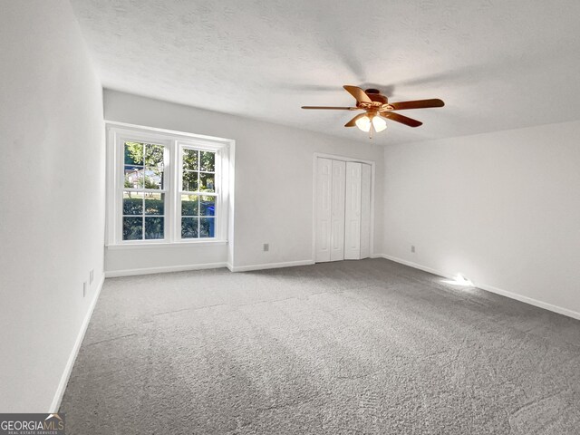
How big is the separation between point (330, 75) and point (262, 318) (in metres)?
2.49

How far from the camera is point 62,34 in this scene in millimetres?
1704

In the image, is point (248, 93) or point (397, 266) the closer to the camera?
point (248, 93)

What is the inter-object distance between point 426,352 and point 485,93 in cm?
256

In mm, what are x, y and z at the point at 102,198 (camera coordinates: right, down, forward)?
(-2449, -255, 3623)

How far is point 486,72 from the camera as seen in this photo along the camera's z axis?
7.81ft

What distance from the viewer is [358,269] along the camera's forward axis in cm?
491

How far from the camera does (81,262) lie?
2.29 meters

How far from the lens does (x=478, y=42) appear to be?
1964 millimetres

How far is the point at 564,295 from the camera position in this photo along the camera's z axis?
3.33 meters

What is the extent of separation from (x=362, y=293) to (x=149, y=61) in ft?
11.6

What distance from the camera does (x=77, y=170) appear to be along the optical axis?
2.12 meters

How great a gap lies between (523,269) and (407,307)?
1859 mm

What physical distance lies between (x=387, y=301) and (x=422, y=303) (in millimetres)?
428

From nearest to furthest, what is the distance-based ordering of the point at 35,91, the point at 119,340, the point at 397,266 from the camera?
the point at 35,91
the point at 119,340
the point at 397,266

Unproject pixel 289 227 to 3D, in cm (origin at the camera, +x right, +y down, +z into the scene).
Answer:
(-1, 17, 493)

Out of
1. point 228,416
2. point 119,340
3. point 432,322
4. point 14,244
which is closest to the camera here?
point 14,244

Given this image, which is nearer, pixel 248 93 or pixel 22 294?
pixel 22 294

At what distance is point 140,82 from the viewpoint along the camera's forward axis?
10.4ft

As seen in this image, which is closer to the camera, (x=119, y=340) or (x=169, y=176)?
(x=119, y=340)

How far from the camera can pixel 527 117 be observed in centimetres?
332

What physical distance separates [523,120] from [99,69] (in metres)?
4.91

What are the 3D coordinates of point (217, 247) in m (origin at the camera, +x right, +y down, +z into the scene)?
(-1.21, 0.51, 4.65)
